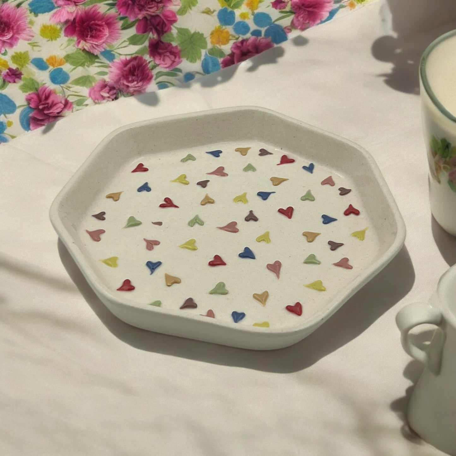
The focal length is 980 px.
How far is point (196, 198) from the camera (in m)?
0.70
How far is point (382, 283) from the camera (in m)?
0.65
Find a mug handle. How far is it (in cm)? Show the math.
Position in the image: (414, 320)
Opposite edges: (411, 304), (436, 374)
Span in the image = √((436 - 411)² + (374 - 304)²) = 74 px
Real span ≈ 4.0 cm
Depth = focal length · real span / span in the image = 980 · 4.0 / 74 = 53.0 cm
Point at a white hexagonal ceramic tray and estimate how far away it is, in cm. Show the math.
Position in the image: (220, 214)
Opposite edges: (53, 222), (403, 230)
Span in the image = √((403 - 53)² + (230 - 222)²) = 350 px
Real span ≈ 24.1 cm
Depth = focal length · real span / span in the image = 980 · 24.1 / 350 = 67.5 cm
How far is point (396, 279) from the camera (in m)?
0.65
